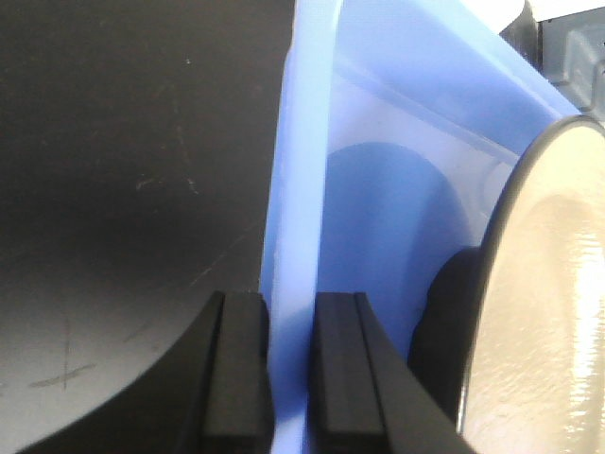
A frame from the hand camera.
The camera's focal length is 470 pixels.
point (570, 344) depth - 0.227 m
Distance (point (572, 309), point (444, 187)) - 0.088 m
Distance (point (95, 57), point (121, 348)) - 0.182 m
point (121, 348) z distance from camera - 0.294 m
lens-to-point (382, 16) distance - 0.145 m
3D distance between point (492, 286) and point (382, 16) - 0.088 m
